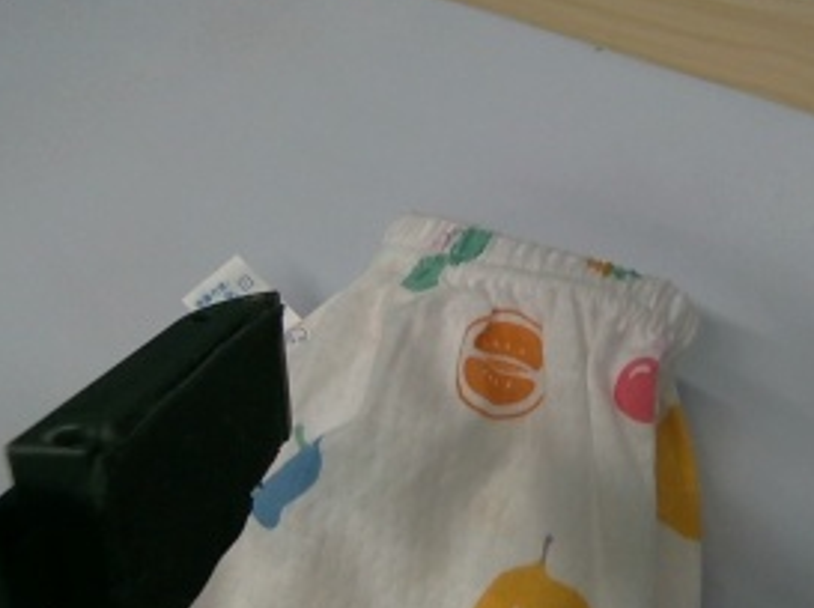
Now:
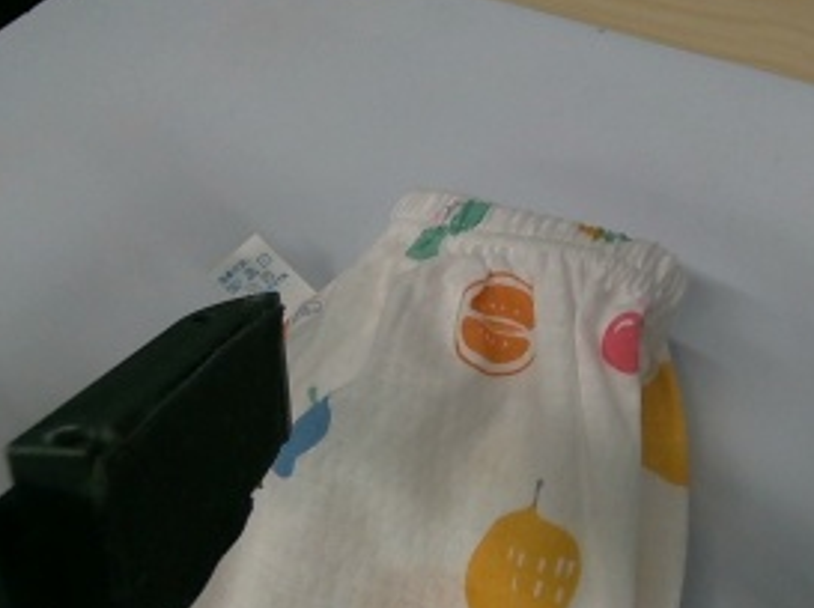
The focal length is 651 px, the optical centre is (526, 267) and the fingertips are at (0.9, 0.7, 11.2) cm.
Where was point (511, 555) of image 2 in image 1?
out of view
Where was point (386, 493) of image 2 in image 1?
[379, 545]
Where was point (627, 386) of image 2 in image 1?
[641, 435]
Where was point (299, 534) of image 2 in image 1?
[284, 591]
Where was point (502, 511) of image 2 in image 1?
[505, 565]
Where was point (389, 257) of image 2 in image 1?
[382, 286]
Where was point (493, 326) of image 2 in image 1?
[496, 365]
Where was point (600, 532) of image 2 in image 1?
[613, 591]
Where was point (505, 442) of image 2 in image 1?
[508, 490]
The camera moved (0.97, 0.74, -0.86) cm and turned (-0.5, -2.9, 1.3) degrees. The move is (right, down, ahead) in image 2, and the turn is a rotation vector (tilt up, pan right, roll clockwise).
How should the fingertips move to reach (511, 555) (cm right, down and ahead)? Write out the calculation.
In image 1: out of view, so can't triangulate
Depth by eye: about 14.6 cm
Right of the camera = (x - centre x) * depth / focal length = (511 - 526) * 14.6 / 651 = -0.3 cm
Down from the camera = (y - centre y) * depth / focal length = (555 - 267) * 14.6 / 651 = 6.5 cm
From the fingertips = (right, down, depth) - fingertips = (-0.3, 6.5, 14.6) - (0.9, 0.7, 11.2) = (-1.2, 5.8, 3.4) cm
Between the fingers? no
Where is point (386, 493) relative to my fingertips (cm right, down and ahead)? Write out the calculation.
In image 1: (379, 545)
Lens distortion: small
With the camera's turn undone = (379, 545) rotated by (0.5, 2.9, -1.3) degrees = (420, 538)
Shift in y = 538 - 493 = 45 px
Pixels from centre = 538 - 267 = 271 px
Depth = (focal length * move down - pixels from centre * move ahead) / shift = (651 * 0.74 - 271 * (-0.86)) / 45 = (481.74 - (-233.06)) / 45 = 714.8 / 45 = 15.9 cm
Right of the camera = (x - centre x) * depth / focal length = (386 - 526) * 15.9 / 651 = -3.4 cm
Down from the camera = (y - centre y) * depth / focal length = (493 - 267) * 15.9 / 651 = 5.5 cm
From the fingertips = (right, down, depth) - fingertips = (-3.4, 5.5, 15.9) - (0.9, 0.7, 11.2) = (-4.3, 4.8, 4.7) cm
Between the fingers? no
